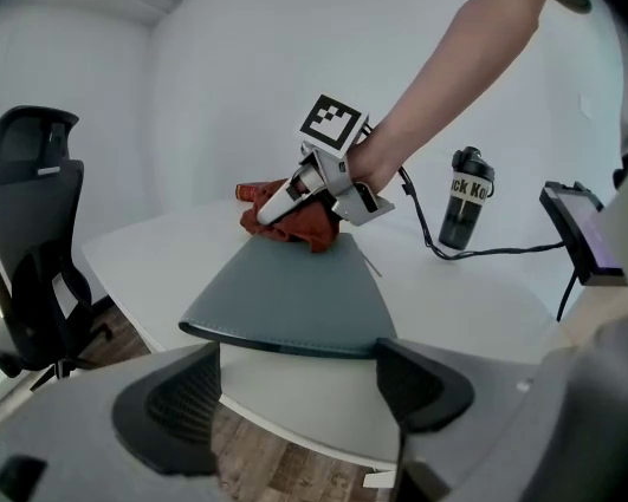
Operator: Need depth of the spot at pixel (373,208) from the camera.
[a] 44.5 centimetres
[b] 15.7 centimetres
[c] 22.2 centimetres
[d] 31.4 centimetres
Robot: c
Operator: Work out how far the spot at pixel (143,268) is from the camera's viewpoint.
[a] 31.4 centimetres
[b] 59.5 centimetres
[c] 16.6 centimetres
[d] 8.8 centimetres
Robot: c
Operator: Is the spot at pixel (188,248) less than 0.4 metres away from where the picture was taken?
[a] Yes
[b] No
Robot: a
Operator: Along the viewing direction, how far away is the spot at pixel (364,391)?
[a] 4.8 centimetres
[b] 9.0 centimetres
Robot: b
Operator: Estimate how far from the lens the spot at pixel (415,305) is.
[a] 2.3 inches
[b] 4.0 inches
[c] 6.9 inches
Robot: c
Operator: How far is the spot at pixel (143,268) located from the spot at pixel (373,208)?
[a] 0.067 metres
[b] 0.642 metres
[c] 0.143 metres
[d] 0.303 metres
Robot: d
